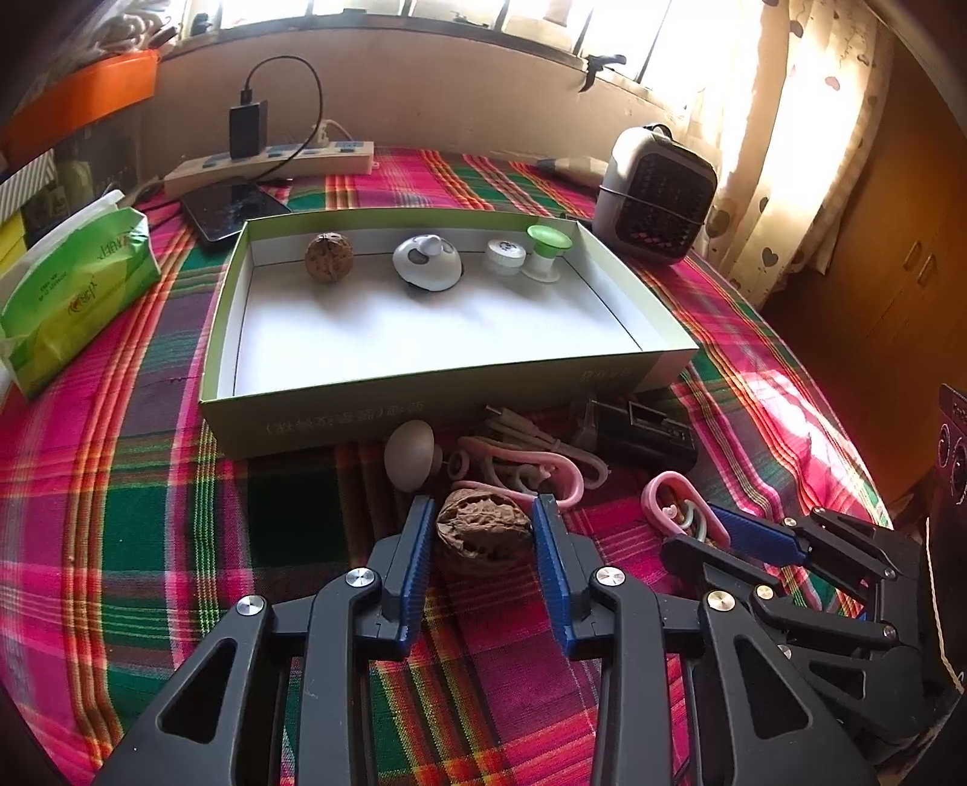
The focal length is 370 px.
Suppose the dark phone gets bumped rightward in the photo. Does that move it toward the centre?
yes
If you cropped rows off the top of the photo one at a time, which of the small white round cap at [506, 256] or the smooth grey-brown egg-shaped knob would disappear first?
the small white round cap
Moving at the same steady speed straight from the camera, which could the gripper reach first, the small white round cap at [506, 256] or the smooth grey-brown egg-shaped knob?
the smooth grey-brown egg-shaped knob
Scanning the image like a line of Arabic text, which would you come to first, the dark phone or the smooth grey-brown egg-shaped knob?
the smooth grey-brown egg-shaped knob
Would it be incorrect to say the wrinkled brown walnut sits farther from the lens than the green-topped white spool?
yes
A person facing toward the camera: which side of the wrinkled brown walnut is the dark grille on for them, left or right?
left
